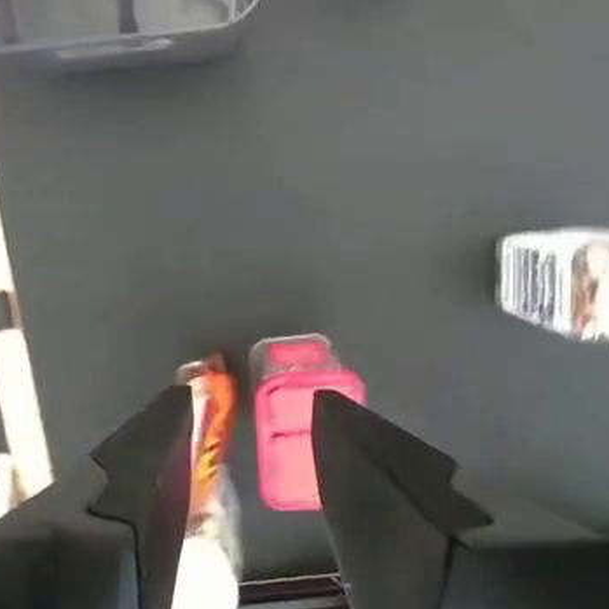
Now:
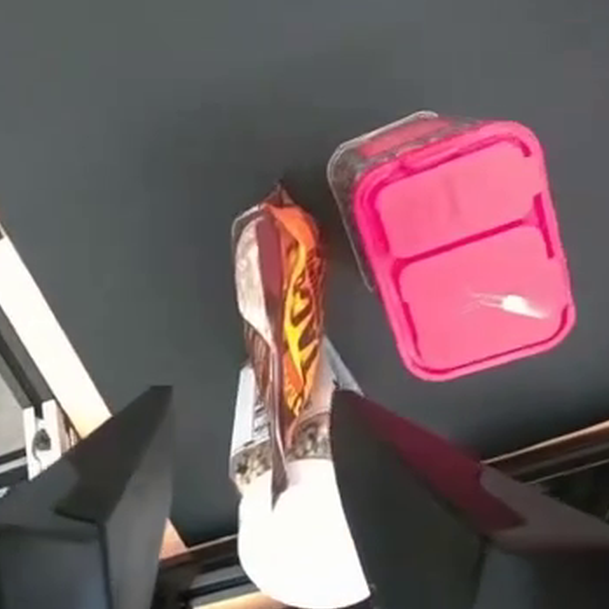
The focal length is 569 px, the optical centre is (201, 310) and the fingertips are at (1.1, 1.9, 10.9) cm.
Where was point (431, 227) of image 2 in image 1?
[299, 420]
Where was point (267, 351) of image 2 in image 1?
[191, 460]
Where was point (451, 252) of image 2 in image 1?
[305, 437]
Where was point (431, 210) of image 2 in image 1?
[300, 410]
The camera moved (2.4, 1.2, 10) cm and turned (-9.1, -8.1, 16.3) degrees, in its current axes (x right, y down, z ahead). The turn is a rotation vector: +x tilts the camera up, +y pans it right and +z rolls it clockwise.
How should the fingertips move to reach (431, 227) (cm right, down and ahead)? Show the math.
Same point in image 1: (299, 420)
Lens distortion: small
Without the rotation = (299, 420) rotated by (9.1, 8.1, -16.3) degrees = (397, 288)
Parallax in y = 288 - 227 = 61 px
Pixels from centre = 288 - 310 = -22 px
Depth = (focal length * move down - pixels from centre * move ahead) / parallax = (569 * 1.2 - (-22) * 10) / 61 = (682.8 - (-220)) / 61 = 902.8 / 61 = 14.8 cm
Right of the camera = (x - centre x) * depth / focal length = (431 - 201) * 14.8 / 569 = 6.0 cm
Down from the camera = (y - centre y) * depth / focal length = (227 - 310) * 14.8 / 569 = -2.2 cm
Offset = (right, down, depth) - fingertips = (6.0, -2.2, 14.8) - (1.1, 1.9, 10.9) = (4.9, -4.1, 3.9) cm
Between the fingers? no
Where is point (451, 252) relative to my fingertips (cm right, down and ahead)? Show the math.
Same point in image 1: (305, 437)
Lens distortion: small
Without the rotation = (305, 437) rotated by (9.1, 8.1, -16.3) degrees = (407, 303)
Parallax in y = 303 - 252 = 51 px
Pixels from centre = 303 - 310 = -7 px
Depth = (focal length * move down - pixels from centre * move ahead) / parallax = (569 * 1.2 - (-7) * 10) / 51 = (682.8 - (-70)) / 51 = 752.8 / 51 = 14.8 cm
Right of the camera = (x - centre x) * depth / focal length = (451 - 201) * 14.8 / 569 = 6.5 cm
Down from the camera = (y - centre y) * depth / focal length = (252 - 310) * 14.8 / 569 = -1.5 cm
Offset = (right, down, depth) - fingertips = (6.5, -1.5, 14.8) - (1.1, 1.9, 10.9) = (5.4, -3.4, 3.9) cm
Between the fingers? no
